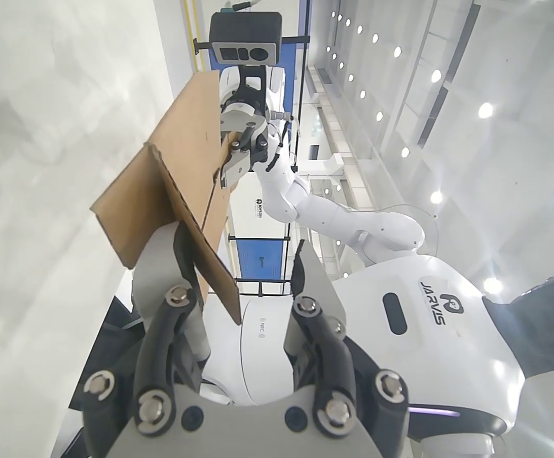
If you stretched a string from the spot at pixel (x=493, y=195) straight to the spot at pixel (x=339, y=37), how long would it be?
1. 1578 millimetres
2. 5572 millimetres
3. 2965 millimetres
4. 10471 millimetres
2. 5572 millimetres
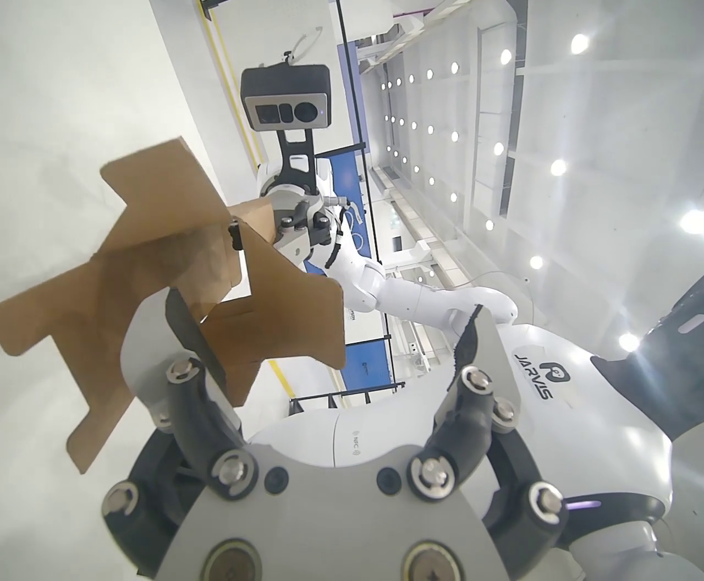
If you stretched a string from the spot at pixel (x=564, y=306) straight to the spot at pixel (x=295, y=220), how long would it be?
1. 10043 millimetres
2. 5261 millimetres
2. 5261 millimetres
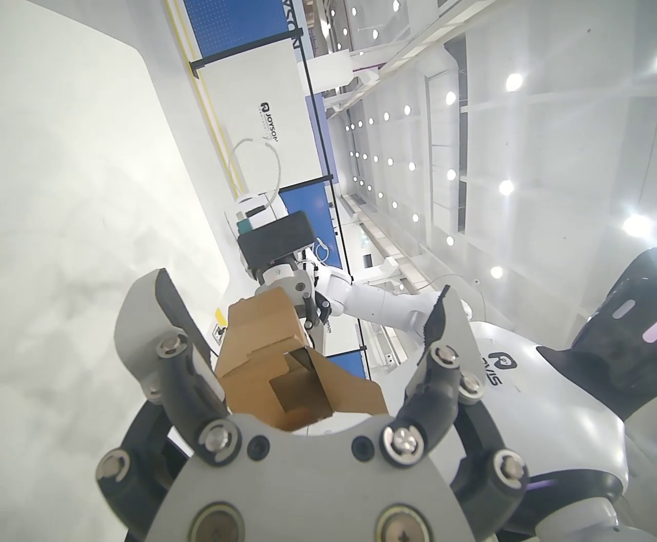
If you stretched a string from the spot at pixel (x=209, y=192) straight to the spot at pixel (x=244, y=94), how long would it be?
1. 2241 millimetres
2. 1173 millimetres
2. 1173 millimetres
